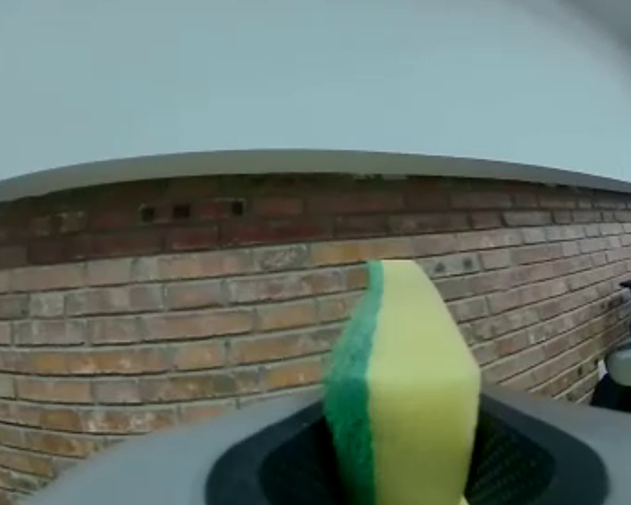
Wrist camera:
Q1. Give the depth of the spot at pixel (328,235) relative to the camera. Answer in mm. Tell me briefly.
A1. Roughly 602 mm from the viewpoint.

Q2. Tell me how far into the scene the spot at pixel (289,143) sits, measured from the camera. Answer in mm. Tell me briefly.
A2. Close to 484 mm.

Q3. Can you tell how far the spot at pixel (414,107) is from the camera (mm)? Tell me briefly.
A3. Depth: 533 mm.

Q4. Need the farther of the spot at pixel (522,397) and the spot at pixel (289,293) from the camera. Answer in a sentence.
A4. The spot at pixel (289,293) is further away.

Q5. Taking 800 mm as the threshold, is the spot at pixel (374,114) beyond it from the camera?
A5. Nope

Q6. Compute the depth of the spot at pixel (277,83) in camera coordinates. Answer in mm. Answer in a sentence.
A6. It's about 507 mm away.

